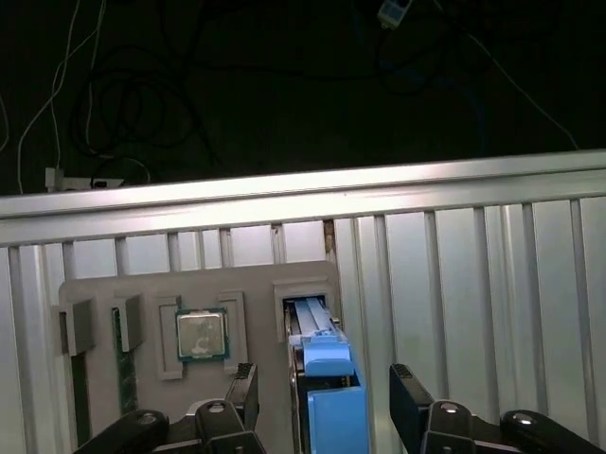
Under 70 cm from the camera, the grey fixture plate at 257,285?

yep

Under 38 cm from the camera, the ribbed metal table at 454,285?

yep

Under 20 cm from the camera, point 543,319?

nope

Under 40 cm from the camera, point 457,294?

yep

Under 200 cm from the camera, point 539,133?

yep

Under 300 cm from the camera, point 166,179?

yep

